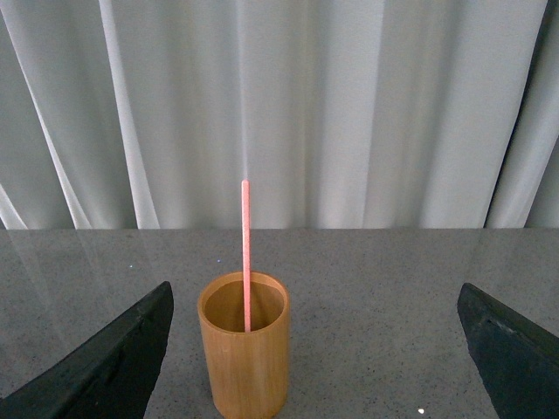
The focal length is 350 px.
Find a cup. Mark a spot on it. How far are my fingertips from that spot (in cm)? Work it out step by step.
Where the fingertips would meet: at (306, 291), depth ≈ 10.0 cm
Cup: at (247, 362), depth ≈ 29.4 cm
Forward = object depth - fingertip depth = 29.4 - 10.0 = 19.4 cm
Right of the fingertips ≈ -3.5 cm
Down from the fingertips ≈ 10.4 cm
Distance = √(forward² + right² + down²) = √(19.4² + (-3.5)² + 10.4²) = 22.3 cm
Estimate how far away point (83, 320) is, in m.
0.46
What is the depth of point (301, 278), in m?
0.53
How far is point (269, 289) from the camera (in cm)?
33.7
